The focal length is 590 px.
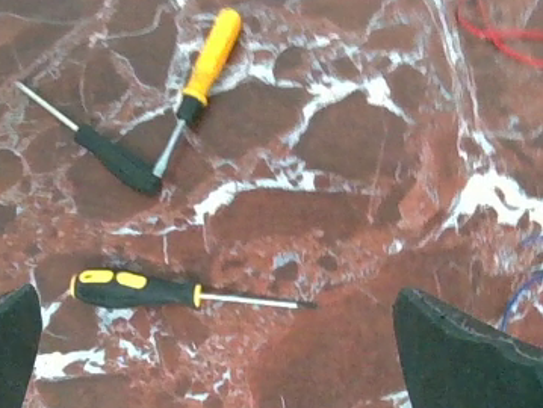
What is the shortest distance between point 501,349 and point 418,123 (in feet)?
1.028

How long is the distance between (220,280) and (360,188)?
0.359 feet

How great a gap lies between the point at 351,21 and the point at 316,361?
23.4cm

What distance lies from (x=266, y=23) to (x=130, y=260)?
195mm

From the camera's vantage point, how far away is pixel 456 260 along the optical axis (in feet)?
1.228

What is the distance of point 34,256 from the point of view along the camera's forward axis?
40.2cm

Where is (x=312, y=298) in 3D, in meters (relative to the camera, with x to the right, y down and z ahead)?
(0.025, 0.060, 0.376)

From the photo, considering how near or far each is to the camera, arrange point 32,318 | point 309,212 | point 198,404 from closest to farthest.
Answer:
point 32,318, point 198,404, point 309,212

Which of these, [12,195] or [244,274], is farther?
[12,195]

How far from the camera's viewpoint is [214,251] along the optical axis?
15.38 inches

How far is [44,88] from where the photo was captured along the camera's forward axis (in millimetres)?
436

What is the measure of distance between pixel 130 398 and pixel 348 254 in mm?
167

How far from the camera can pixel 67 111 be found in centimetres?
42.9

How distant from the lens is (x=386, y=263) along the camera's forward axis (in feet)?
1.240

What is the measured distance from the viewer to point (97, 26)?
0.446m

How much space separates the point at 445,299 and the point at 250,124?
17.1 centimetres

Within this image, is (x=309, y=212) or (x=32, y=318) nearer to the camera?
(x=32, y=318)

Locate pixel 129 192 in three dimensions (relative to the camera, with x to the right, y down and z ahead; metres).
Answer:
(-0.100, -0.008, 0.407)

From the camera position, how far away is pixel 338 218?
1.275 ft

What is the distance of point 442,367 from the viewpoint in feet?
0.395

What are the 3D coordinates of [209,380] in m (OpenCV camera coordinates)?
(-0.039, 0.111, 0.369)

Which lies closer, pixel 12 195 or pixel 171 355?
pixel 171 355

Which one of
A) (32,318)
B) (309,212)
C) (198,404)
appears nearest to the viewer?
(32,318)
